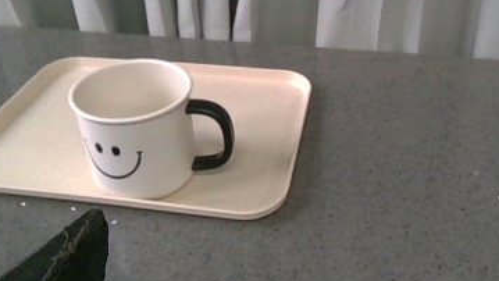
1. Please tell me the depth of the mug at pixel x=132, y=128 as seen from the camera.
It's 40.1 cm away.
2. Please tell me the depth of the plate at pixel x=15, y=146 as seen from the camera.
It's 51.7 cm away.
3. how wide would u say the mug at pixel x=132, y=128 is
Somewhere near 10.5 cm.
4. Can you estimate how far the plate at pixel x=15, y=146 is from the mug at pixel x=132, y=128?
Close to 18.6 cm.
